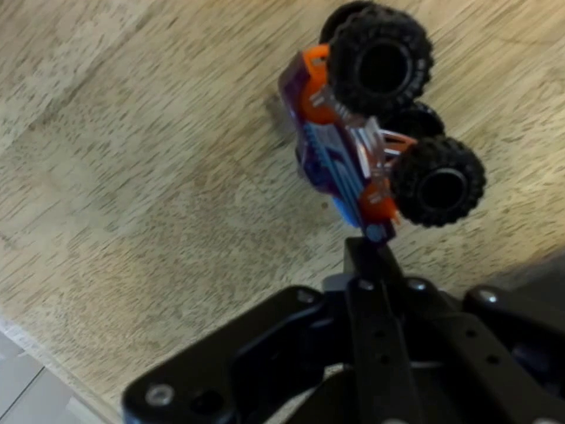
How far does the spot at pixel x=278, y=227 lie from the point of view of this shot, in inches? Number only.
8.1
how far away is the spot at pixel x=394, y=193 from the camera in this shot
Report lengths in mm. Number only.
127
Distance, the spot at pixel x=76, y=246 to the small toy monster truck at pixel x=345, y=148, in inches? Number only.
6.2
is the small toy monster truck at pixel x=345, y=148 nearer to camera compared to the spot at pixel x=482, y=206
Yes
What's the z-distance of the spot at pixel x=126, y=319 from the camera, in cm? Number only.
23.5
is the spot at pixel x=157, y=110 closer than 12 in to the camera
Yes
